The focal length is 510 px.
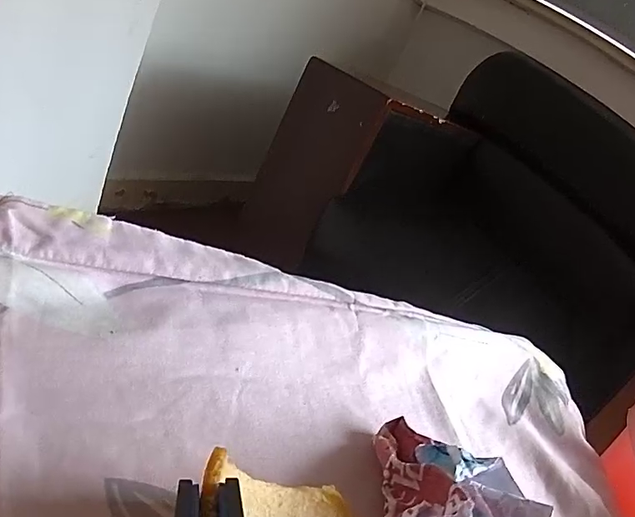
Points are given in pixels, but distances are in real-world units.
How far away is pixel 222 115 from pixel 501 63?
752mm

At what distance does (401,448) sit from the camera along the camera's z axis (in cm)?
19.4

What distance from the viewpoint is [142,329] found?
195mm

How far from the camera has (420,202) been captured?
108.5 cm

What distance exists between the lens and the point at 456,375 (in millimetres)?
281

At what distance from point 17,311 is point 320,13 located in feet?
4.375

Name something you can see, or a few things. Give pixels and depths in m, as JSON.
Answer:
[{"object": "pink floral cloth", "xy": [47, 385], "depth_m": 0.153}, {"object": "black armchair", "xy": [506, 235], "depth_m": 1.137}]

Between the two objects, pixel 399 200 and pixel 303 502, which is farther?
pixel 399 200

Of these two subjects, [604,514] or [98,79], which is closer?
[604,514]

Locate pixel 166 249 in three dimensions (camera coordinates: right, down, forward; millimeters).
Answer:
(-69, -5, 231)

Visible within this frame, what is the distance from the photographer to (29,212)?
0.668 feet

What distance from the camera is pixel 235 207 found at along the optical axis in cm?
148.1

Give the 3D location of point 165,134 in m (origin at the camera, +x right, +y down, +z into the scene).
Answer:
(-0.360, -0.319, 1.217)

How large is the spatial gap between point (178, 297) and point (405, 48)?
1623 millimetres

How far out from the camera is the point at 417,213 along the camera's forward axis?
3.310 feet

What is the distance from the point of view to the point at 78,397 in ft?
0.510

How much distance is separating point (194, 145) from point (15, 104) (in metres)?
0.653

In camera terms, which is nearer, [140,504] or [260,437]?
[140,504]
